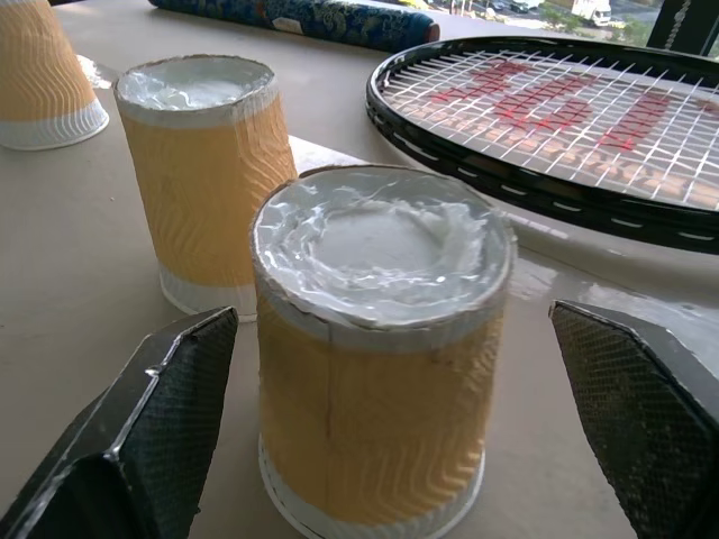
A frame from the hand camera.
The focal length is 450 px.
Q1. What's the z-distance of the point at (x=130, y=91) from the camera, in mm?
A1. about 137 millimeters

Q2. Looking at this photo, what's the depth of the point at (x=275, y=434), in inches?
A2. about 4.1 inches

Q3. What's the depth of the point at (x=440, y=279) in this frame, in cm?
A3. about 8.4 centimeters

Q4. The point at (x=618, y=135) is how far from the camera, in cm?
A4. about 27.3 centimeters

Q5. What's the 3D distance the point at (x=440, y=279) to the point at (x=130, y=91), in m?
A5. about 0.115 meters

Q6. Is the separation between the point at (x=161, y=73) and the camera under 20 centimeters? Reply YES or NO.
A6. YES

